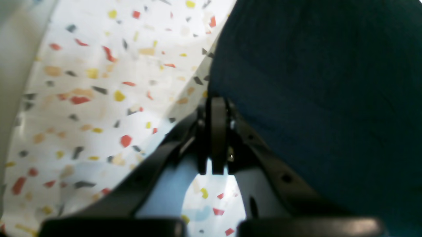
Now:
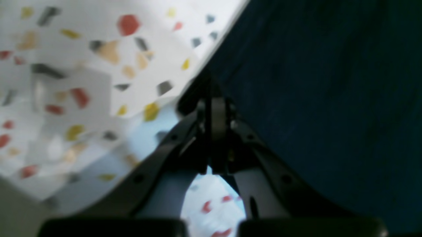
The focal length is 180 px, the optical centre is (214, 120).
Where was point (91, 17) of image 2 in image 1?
[110, 143]
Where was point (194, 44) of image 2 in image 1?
hidden
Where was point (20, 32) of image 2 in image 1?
[72, 166]
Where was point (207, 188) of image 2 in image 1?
[211, 228]
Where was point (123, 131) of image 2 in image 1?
hidden
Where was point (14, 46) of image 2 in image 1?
[70, 175]
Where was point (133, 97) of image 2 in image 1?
hidden
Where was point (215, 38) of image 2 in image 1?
hidden
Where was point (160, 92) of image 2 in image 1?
hidden
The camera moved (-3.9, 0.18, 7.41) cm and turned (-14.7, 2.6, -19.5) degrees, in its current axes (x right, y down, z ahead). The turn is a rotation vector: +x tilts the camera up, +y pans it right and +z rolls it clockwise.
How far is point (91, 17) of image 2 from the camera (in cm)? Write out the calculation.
Same point in image 1: (110, 143)
Lens distortion: small
Corrected for the turn = (110, 143) rotated by (14.7, -2.6, 19.5) degrees = (102, 58)
Shift in y = 58 - 17 = 41 px
Pixels from centre = 58 - 120 = -62 px
Depth = (focal length * move down - pixels from centre * move ahead) / shift = (180 * 0.18 - (-62) * 7.41) / 41 = (32.4 - (-459.42)) / 41 = 491.82 / 41 = 12.0 cm
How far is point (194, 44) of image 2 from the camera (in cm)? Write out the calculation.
Same point in image 1: hidden, so can't triangulate
Depth by eye ≈ 12.7 cm
